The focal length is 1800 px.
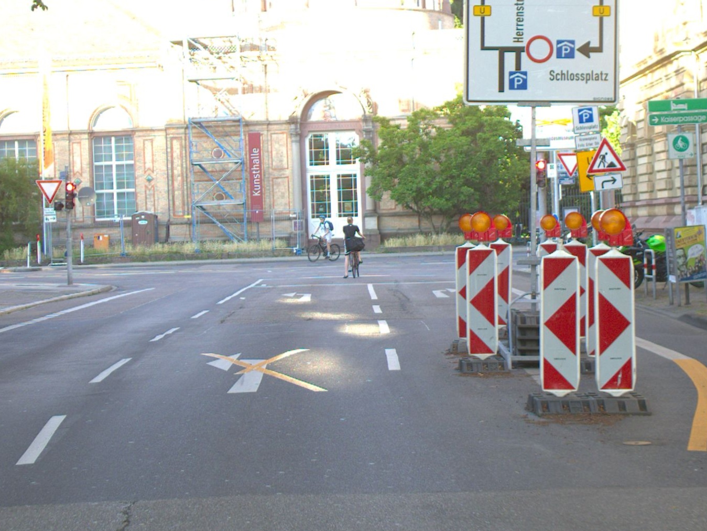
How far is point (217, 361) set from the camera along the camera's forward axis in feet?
64.3

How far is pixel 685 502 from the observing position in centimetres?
953

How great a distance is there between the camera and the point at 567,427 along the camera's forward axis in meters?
13.2

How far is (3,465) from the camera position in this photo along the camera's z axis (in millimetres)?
11727

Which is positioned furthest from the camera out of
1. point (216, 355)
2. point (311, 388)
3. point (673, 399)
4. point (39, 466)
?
point (216, 355)

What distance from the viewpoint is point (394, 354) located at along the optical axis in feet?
64.4

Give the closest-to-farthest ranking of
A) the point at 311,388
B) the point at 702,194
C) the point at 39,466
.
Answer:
the point at 39,466 < the point at 311,388 < the point at 702,194

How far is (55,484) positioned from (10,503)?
2.56ft

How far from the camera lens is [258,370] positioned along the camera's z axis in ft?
59.6

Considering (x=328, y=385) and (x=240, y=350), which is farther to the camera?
(x=240, y=350)

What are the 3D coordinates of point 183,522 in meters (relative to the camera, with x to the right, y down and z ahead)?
(-0.85, 1.28, 8.98)

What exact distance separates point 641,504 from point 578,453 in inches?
83.3

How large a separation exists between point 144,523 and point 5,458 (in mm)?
3145

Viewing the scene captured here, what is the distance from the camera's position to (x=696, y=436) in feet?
41.3

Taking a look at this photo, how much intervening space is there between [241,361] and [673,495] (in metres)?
9.93

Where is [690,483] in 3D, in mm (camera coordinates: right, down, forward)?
(1939, 1246, 10405)

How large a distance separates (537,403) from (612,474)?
12.1 feet

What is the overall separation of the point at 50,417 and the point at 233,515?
5.61 m

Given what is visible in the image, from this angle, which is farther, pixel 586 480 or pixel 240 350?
pixel 240 350

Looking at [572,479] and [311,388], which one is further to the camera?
[311,388]

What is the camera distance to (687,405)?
14108mm

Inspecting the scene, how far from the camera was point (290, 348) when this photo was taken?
21296 mm

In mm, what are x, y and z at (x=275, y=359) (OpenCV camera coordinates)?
(-847, 1013, 19586)
